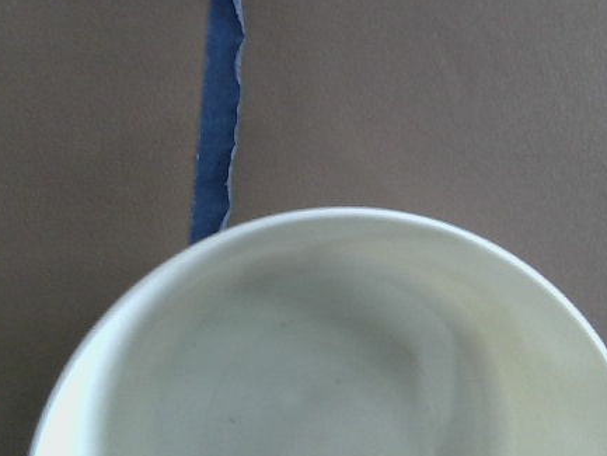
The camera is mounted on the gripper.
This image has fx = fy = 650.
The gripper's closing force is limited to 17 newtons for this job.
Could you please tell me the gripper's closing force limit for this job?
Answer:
17 newtons
Range to the bowl at column 339, row 383?
Answer:
17.3 centimeters.
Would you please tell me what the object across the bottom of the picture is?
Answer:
A whitish cup or bowl
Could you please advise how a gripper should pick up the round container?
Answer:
Grip it gently by the rim, with one finger inside and one outside the wall.
how far is the bowl at column 339, row 383 from the surface at column 107, row 427 in real life
Answer:
5.9 centimeters.
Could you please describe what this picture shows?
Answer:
A pale, round, open container seen from above sits on a brown surface, with a narrow dark blue strip with a ragged edge running behind it.
